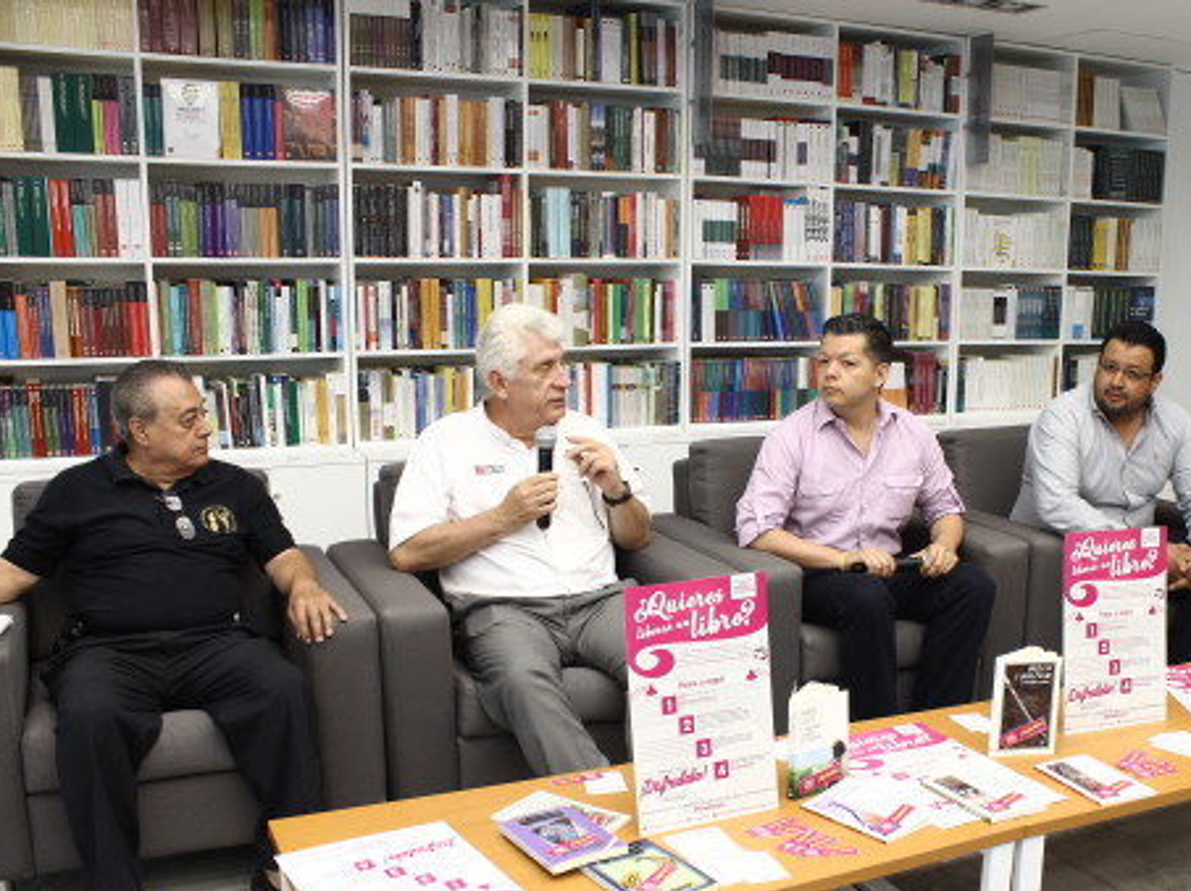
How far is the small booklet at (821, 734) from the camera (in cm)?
230.7
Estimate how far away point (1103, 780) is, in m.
2.410
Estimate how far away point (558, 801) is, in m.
2.199
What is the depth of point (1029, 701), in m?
2.531
